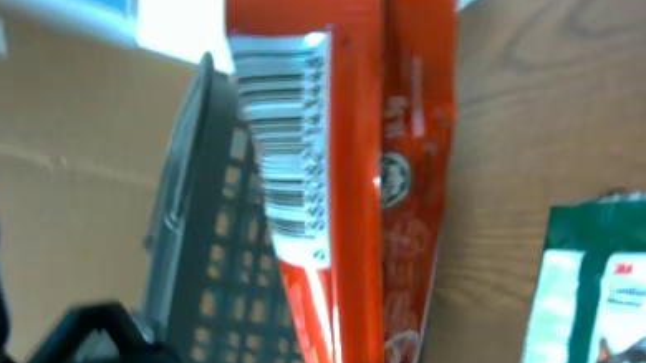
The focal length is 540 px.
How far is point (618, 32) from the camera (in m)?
0.416
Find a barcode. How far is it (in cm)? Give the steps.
Pixel: (282, 62)
Edge pixels: (279, 37), (279, 254)
Apparent span = 254 - 37 = 217 px
Real span ~ 3.1 cm
Distance = focal length * real span / apparent span = 540 * 3.1 / 217 = 7.7 cm
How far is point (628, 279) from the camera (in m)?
0.352
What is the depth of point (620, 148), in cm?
39.4
